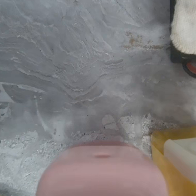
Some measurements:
<question>Tell which is farther away: the spot at pixel [173, 42] or the spot at pixel [16, 78].</question>
<answer>The spot at pixel [16, 78].</answer>
<question>How far from the camera would you say the spot at pixel [121, 66] is? Roughly is fine.</question>
<answer>15 cm.</answer>
<question>I want to know how far the spot at pixel [140, 22] is from the camera. Roughly is fine.</question>
<answer>15 cm.</answer>
